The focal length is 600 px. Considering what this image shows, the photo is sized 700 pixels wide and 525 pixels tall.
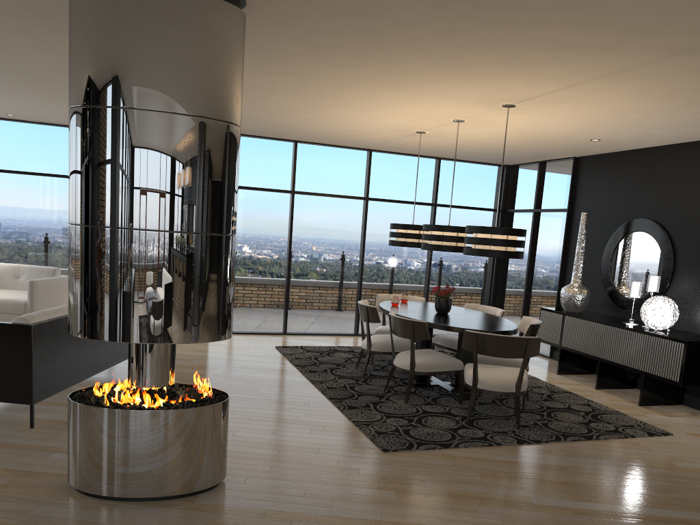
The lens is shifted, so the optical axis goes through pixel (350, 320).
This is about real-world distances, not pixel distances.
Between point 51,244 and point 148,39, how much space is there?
6.66 m

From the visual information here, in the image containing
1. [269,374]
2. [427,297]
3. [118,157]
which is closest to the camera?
[118,157]

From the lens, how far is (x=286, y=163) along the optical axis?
839cm

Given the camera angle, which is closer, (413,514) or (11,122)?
(413,514)

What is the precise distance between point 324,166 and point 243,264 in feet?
5.92

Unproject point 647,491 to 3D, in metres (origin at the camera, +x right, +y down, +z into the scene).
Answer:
(1.95, 1.13, 3.97)

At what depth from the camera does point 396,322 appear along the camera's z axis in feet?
18.5

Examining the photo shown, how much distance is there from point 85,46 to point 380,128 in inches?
172

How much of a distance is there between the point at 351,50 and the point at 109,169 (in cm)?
187

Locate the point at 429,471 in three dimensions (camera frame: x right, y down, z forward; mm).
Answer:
(535, 1014, 4052)

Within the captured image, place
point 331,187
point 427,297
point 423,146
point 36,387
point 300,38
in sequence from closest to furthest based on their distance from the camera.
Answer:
point 300,38 < point 36,387 < point 423,146 < point 331,187 < point 427,297

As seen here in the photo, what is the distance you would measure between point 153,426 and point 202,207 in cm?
120

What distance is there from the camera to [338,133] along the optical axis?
24.6 ft

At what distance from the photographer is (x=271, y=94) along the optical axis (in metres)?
5.53

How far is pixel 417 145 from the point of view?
317 inches

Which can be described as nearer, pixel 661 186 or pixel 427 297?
pixel 661 186

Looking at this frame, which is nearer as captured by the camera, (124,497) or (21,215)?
(124,497)

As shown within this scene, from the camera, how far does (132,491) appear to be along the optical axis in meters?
3.29

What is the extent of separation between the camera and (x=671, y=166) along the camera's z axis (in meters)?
6.55

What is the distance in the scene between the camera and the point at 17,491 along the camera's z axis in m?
3.34

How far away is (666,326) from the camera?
6066mm

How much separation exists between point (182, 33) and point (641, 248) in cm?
575

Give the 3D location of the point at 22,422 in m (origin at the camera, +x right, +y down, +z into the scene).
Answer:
(-2.40, 0.75, 4.41)
